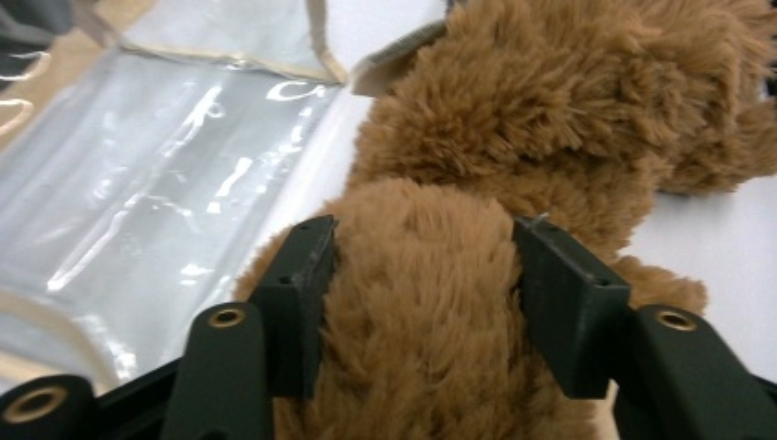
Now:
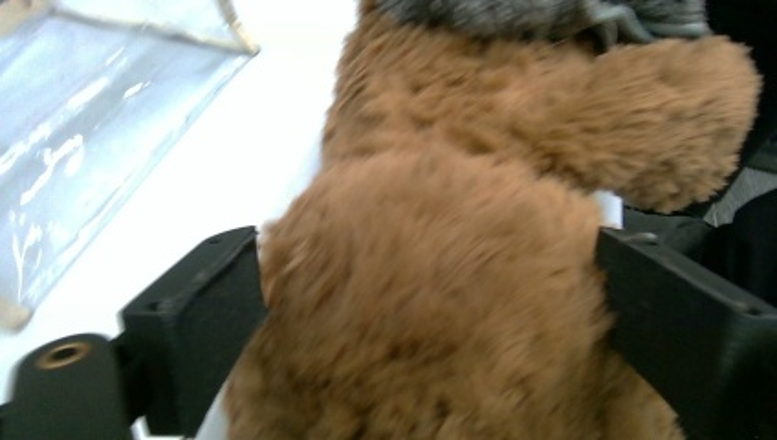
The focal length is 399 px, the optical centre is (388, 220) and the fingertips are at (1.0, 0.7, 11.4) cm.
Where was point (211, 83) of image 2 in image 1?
[302, 120]
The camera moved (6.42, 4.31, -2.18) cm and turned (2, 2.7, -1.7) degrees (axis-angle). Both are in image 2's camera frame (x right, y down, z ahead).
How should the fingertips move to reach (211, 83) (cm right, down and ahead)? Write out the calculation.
Same point in image 1: (302, 120)
Lens distortion: small
Corrected for the turn = (302, 120) rotated by (-2, -2.7, 1.7) degrees = (286, 131)
Parallax in x = 286 - 211 = 75 px
Pixels from centre = 286 - 388 = -102 px
Depth = (focal length * move right - pixels from centre * move ahead) / parallax = (399 * 6.42 - (-102) * (-2.18)) / 75 = (2561.58 - 222.36) / 75 = 2339.22 / 75 = 31.2 cm
Right of the camera = (x - centre x) * depth / focal length = (211 - 388) * 31.2 / 399 = -13.8 cm
Down from the camera = (y - centre y) * depth / focal length = (83 - 220) * 31.2 / 399 = -10.7 cm
Offset = (right, down, depth) - fingertips = (-13.8, -10.7, 31.2) - (1.0, 0.7, 11.4) = (-14.8, -11.4, 19.8) cm
If I closed now, would that point be between the fingertips? no
